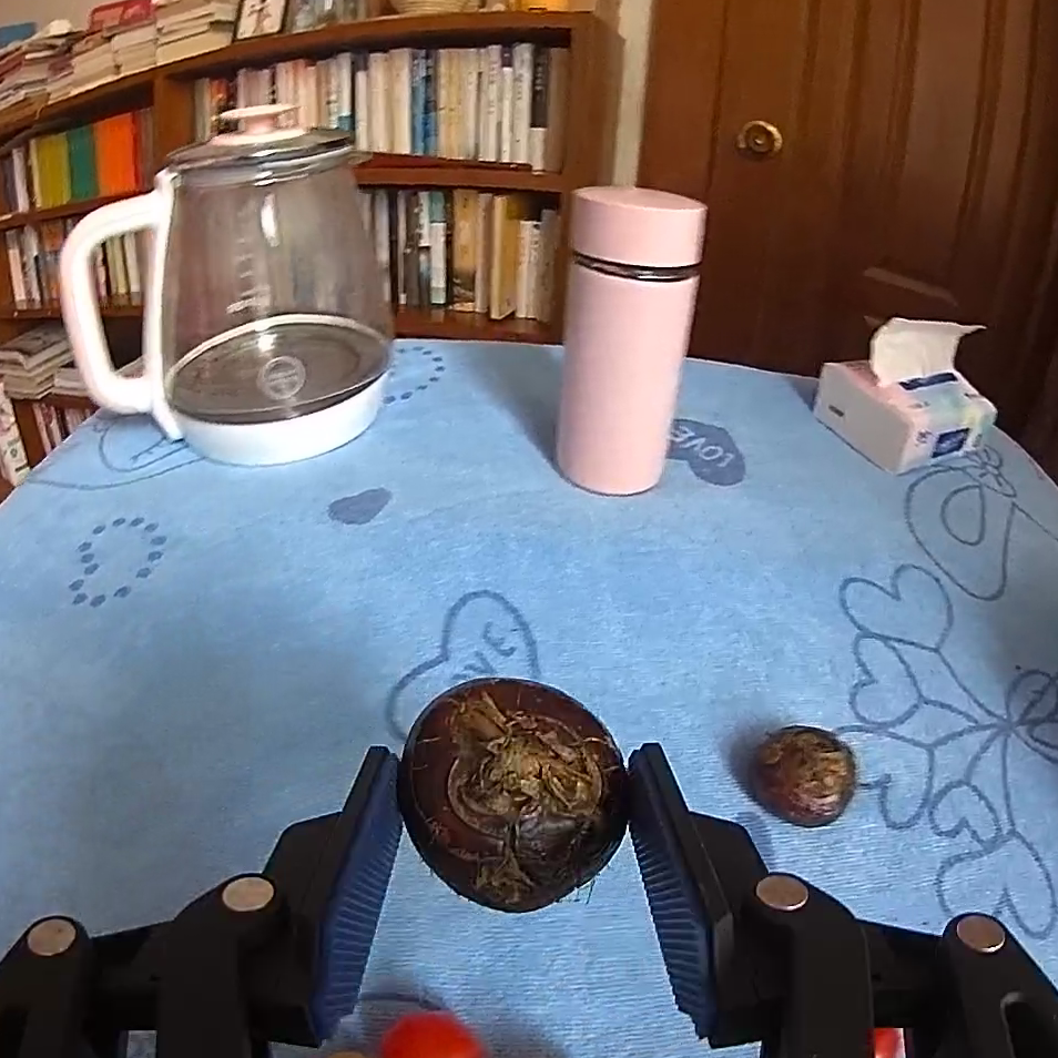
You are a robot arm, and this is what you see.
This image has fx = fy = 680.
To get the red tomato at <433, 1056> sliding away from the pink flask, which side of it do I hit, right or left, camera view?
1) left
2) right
2)
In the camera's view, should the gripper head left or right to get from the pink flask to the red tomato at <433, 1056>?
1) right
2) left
2)
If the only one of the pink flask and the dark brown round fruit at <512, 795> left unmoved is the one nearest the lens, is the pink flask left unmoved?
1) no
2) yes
1)
